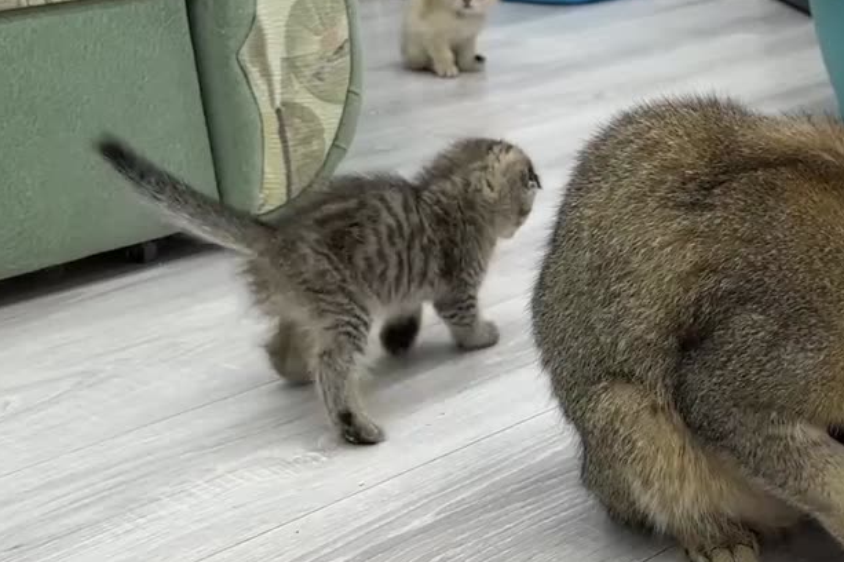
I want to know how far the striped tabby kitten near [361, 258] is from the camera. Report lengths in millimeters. ~1184 mm
